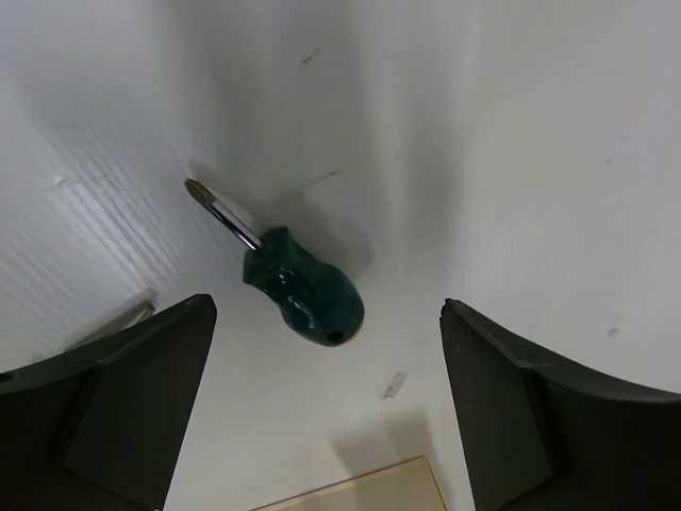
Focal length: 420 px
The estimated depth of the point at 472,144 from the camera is 6.7 in.
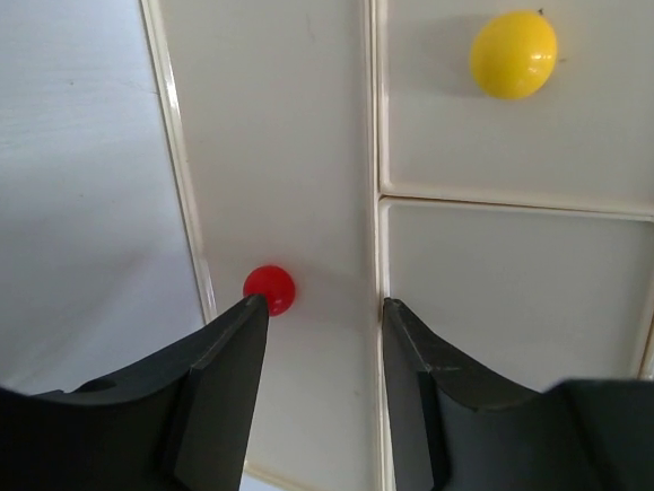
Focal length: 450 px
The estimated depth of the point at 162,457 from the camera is 2.6 in.
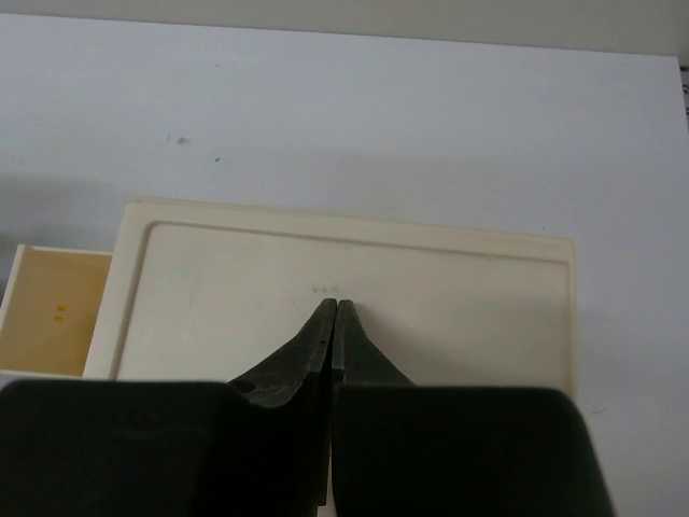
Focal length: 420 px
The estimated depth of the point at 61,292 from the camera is 10.7 in.
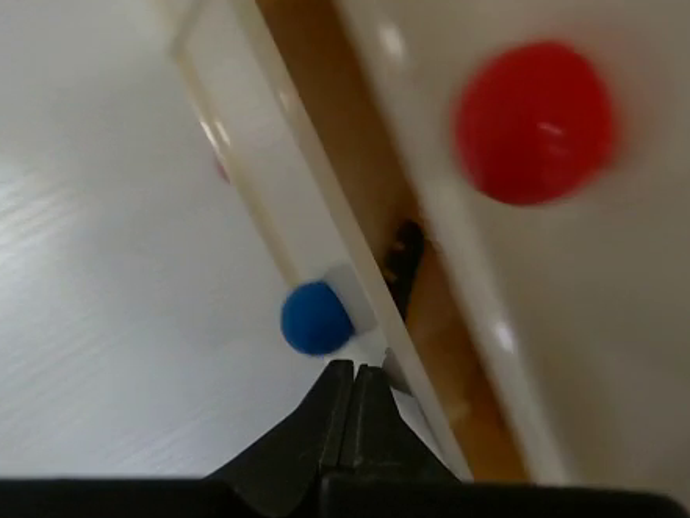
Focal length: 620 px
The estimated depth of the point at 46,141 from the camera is 9.1 in.
